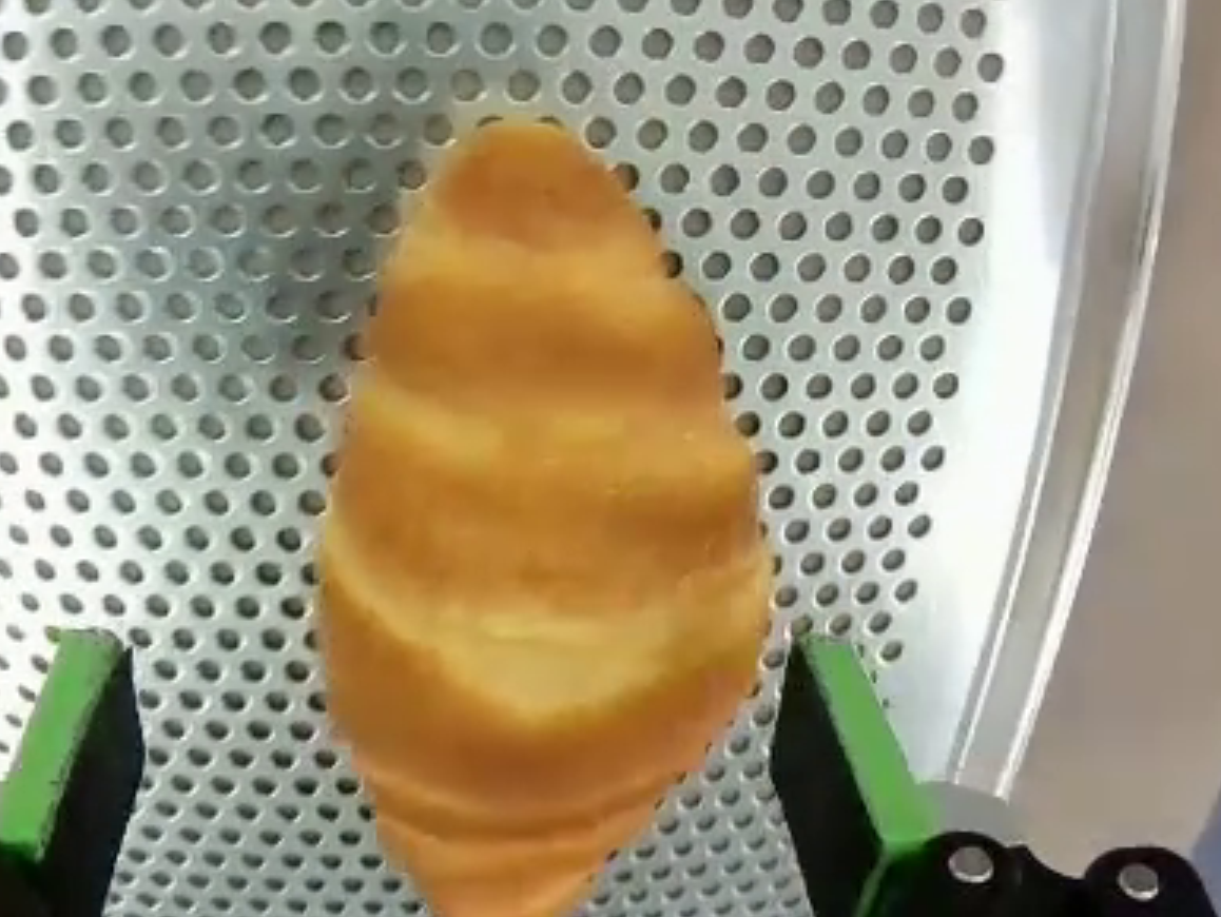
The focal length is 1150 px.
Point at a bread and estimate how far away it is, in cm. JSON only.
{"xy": [539, 551], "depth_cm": 14.4}
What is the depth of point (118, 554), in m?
0.193
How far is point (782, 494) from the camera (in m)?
0.195
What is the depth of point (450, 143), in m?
0.171
